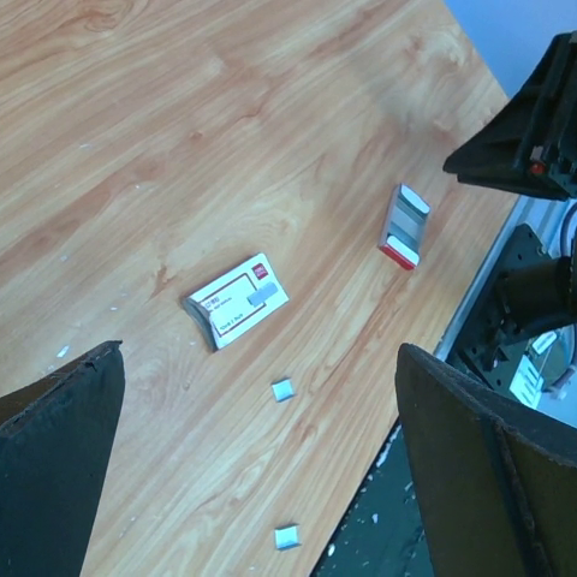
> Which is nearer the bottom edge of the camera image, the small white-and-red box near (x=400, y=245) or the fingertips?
The fingertips are closer to the bottom edge than the small white-and-red box near (x=400, y=245).
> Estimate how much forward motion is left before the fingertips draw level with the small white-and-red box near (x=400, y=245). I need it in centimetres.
About 23.0 centimetres along the axis.
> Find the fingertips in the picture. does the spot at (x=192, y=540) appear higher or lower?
The spot at (x=192, y=540) is lower in the picture.
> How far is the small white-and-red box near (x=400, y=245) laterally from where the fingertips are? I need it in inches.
Should be 4.6 inches to the right.
